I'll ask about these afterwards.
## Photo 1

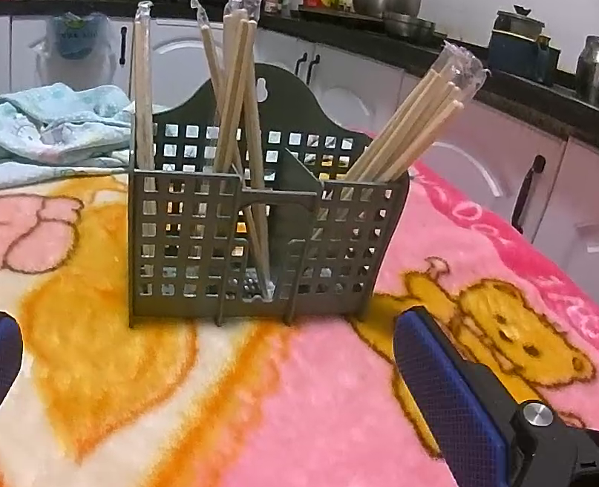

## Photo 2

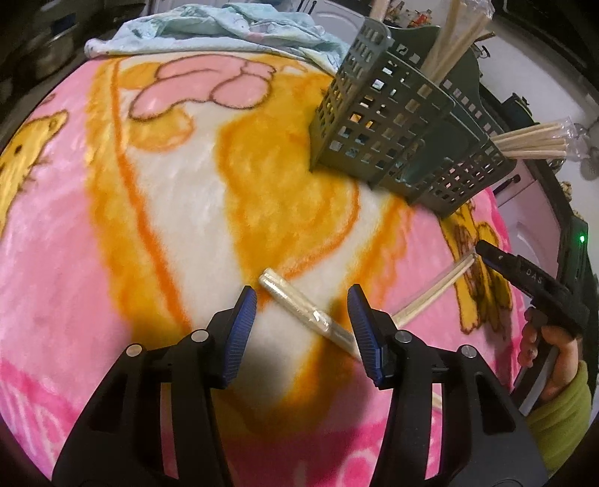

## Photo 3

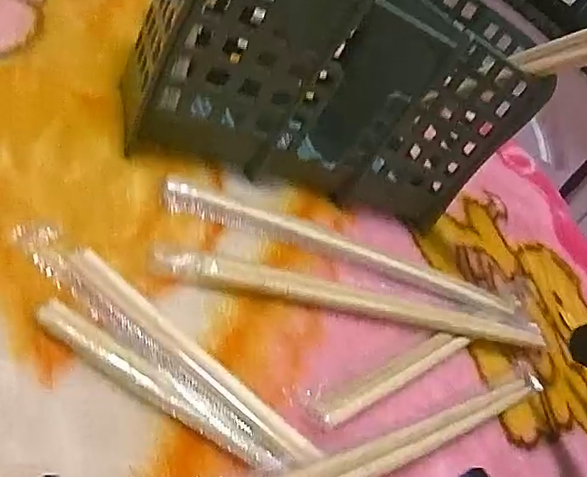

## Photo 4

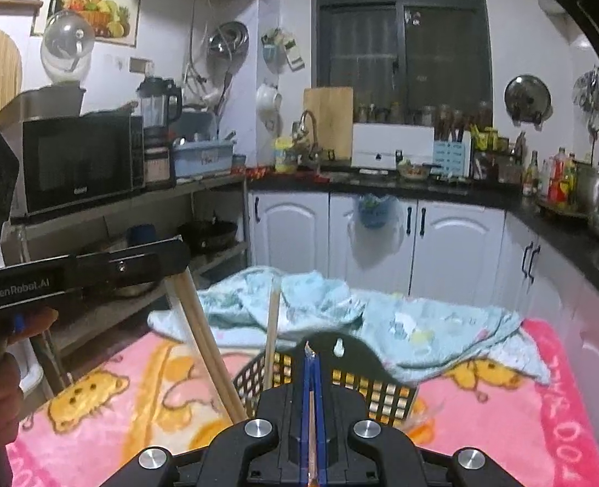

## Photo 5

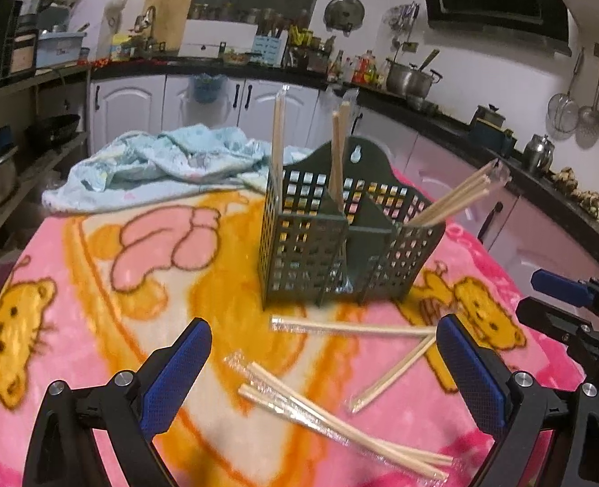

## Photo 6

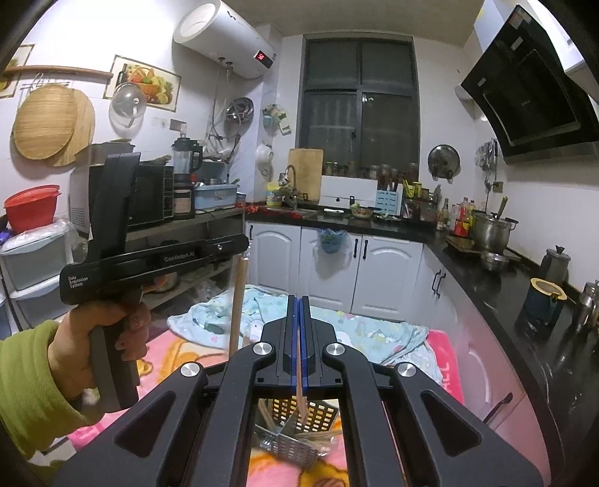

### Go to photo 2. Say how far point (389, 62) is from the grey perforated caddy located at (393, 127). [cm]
5.0 centimetres

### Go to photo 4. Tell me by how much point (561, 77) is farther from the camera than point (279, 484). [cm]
129.1 centimetres

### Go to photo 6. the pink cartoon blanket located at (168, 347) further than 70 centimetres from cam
no

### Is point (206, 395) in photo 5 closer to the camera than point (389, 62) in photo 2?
no

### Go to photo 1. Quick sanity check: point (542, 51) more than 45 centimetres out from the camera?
yes

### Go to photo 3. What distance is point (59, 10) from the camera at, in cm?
28.3 centimetres

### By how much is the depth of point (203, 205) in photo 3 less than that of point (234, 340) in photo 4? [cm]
37.1 centimetres

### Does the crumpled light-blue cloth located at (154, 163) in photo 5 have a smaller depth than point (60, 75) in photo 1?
yes

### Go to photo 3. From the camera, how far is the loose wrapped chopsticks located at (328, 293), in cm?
21.1 centimetres

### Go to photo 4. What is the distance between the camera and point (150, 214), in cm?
155.5 centimetres

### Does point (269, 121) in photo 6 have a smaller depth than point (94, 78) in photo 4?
no

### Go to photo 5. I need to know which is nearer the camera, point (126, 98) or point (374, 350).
point (374, 350)

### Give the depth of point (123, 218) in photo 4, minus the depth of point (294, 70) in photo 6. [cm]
-38.6 centimetres

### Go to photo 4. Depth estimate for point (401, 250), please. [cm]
150.3 centimetres

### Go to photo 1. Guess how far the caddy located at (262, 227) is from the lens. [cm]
28.2 centimetres

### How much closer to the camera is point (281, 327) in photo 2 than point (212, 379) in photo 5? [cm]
8.1 centimetres

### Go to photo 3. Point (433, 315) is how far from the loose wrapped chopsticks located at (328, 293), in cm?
5.7 centimetres

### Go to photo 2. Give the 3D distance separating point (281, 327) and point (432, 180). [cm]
17.7 centimetres

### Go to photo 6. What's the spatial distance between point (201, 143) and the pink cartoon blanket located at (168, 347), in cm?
150.5 centimetres

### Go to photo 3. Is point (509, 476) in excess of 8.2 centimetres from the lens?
yes

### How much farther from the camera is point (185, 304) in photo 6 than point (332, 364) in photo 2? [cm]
108.7 centimetres

